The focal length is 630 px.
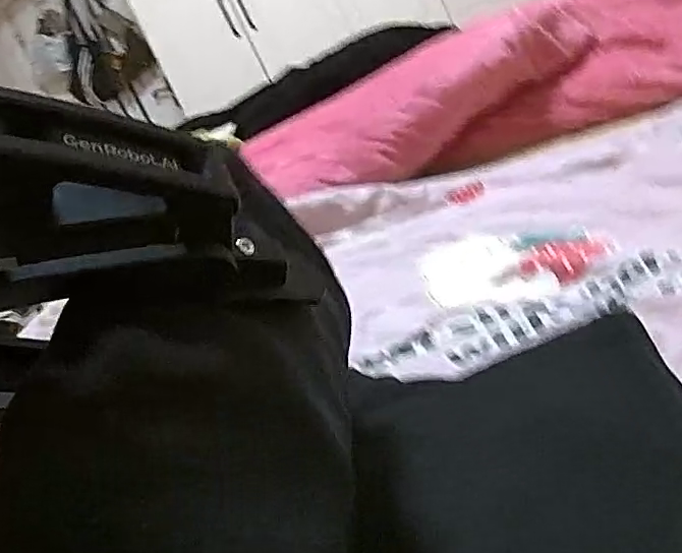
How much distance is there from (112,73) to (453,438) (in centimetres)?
331.1

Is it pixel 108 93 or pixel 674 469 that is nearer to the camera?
pixel 674 469

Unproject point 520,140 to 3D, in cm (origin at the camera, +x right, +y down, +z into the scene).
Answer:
(26.2, -21.0, 89.0)

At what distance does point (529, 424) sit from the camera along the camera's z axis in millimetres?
240

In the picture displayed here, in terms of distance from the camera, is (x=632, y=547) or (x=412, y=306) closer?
(x=632, y=547)

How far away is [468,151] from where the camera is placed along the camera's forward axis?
88.8 cm

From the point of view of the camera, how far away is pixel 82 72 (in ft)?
10.134

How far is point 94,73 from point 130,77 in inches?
8.63

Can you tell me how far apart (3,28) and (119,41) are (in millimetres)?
805

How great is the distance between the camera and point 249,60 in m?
2.603

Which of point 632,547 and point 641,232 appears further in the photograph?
point 641,232

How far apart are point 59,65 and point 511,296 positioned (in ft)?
11.093

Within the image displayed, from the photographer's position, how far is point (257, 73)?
262.6 centimetres

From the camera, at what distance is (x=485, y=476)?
221mm

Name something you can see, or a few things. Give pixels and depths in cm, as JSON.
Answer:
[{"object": "folded black garment", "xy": [581, 539], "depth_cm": 17.6}]

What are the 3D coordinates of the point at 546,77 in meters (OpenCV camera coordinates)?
(0.317, -0.328, 0.920)

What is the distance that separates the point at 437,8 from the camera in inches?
97.65

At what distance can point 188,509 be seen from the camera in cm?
8.9
